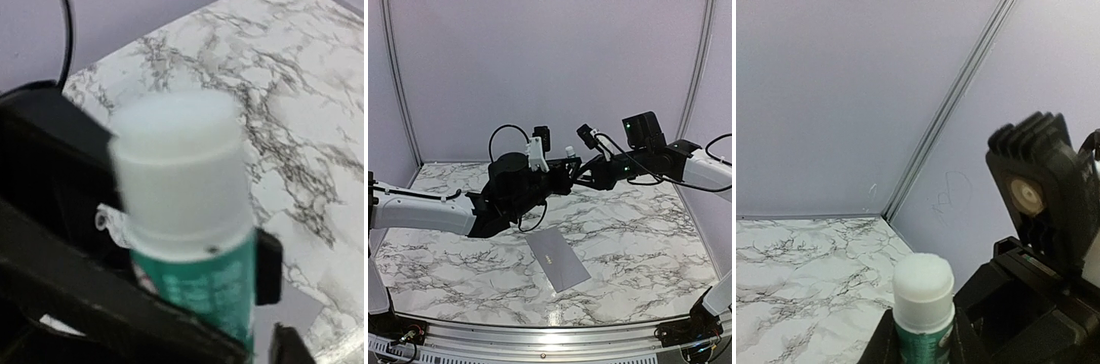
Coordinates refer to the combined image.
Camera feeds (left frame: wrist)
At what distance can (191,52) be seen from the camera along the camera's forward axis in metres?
0.60

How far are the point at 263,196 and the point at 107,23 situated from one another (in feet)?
1.68

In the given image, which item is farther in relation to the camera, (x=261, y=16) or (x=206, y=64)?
(x=261, y=16)

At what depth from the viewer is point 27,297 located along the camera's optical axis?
52mm

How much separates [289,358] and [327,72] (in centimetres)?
50.0

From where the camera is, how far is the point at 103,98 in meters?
0.60

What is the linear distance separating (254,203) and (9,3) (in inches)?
22.49

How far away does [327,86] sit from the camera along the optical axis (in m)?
0.47

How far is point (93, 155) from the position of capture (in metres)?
0.08

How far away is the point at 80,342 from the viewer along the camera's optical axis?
0.07 meters

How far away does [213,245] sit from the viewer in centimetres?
4.5

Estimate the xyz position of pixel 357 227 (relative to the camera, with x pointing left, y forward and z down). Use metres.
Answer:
(-0.192, 0.355, 0.051)

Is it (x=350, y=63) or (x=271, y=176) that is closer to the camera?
(x=271, y=176)

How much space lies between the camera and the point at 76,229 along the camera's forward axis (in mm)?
99

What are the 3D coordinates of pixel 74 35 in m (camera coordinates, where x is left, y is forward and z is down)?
(0.226, 0.670, -0.301)

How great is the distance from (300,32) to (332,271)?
1.368 ft

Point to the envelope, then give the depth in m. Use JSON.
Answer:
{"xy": [299, 311], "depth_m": 0.329}
